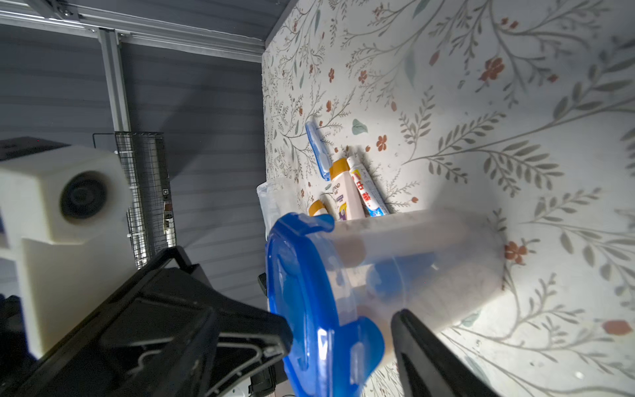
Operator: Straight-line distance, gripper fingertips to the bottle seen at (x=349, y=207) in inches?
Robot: 7.3
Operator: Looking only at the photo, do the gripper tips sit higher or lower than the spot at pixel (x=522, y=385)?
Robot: higher
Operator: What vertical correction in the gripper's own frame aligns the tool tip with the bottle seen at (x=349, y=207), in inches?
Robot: down: 1.8
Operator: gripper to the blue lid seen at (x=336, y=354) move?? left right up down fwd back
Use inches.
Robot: right: 0.4, then down: 0.1, then back: 0.4
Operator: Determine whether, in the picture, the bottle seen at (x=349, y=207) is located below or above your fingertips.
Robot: above
